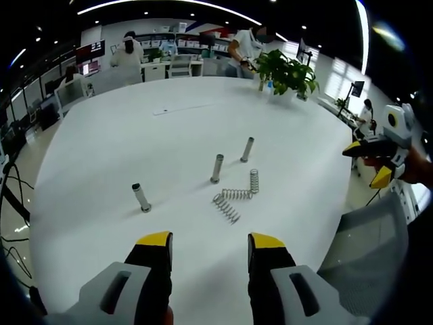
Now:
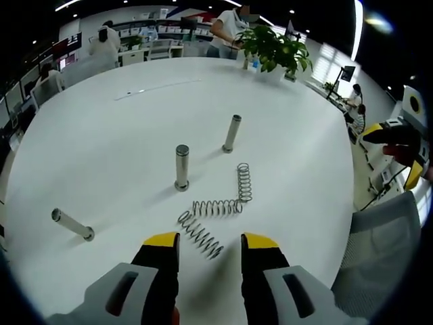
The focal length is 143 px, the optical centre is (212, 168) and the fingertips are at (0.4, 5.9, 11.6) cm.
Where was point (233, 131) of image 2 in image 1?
[248, 148]
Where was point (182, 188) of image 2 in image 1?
[215, 182]
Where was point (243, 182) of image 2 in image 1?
[253, 181]
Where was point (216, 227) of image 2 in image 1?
[236, 205]
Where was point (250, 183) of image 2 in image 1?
[258, 182]
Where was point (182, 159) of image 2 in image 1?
[219, 163]
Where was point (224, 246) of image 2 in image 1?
[241, 216]
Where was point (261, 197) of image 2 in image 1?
[266, 192]
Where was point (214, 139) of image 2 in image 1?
[235, 151]
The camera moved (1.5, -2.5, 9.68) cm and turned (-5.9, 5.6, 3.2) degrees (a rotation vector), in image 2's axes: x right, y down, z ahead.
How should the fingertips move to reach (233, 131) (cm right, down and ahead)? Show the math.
Same point in image 1: (248, 148)
Lens distortion: small
Without the rotation = (248, 148) rotated by (5.9, -5.6, -3.2) degrees = (232, 132)
Shift in x = 232 − 233 = -1 px, too small to triangulate
Depth by eye ≈ 18.3 cm
Right of the camera ≈ 2.8 cm
Down from the camera ≈ -5.0 cm
Offset = (right, down, depth) − fingertips = (2.8, -5.0, 18.3) − (0.4, 5.9, 11.6) = (2.4, -10.9, 6.7) cm
Between the fingers? no
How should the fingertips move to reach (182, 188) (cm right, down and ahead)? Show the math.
Same point in image 1: (215, 182)
Lens distortion: small
Without the rotation = (215, 182) rotated by (5.9, -5.6, -3.2) degrees = (201, 167)
Shift in y = 167 − 188 = -21 px
Pixels from centre = 167 − 168 = -1 px
Depth = (focal length × move down − pixels from centre × move ahead) ÷ shift = (143 × (-2.5) − (-1) × 9.68) ÷ (-21) = (-357.5 − (-9.68)) ÷ (-21) = -347.82 ÷ (-21) = 16.6 cm
Right of the camera = (x − centre x) × depth ÷ focal length = (182 − 212) × 16.6 ÷ 143 = -3.5 cm
Down from the camera = (y − centre y) × depth ÷ focal length = (188 − 168) × 16.6 ÷ 143 = 2.3 cm
Offset = (right, down, depth) − fingertips = (-3.5, 2.3, 16.6) − (0.4, 5.9, 11.6) = (-3.9, -3.6, 5.0) cm
Between the fingers? no
